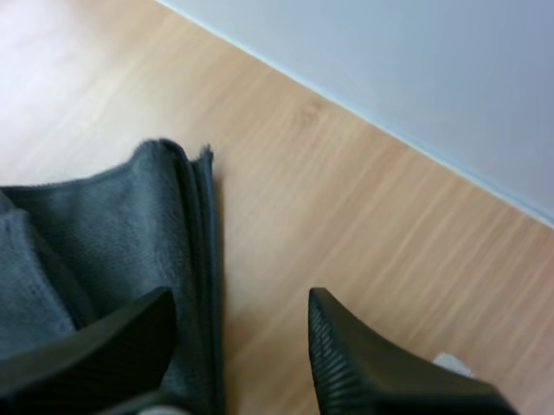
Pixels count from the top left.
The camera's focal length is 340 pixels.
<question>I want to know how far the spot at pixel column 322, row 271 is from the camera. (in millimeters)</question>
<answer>132 mm.</answer>
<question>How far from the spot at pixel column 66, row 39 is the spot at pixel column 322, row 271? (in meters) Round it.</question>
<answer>0.25 m.</answer>
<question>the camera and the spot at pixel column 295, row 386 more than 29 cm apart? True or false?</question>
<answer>False.</answer>
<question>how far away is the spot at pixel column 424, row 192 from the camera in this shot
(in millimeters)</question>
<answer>130 mm.</answer>
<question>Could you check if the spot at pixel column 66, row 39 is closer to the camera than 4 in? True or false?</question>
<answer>False.</answer>
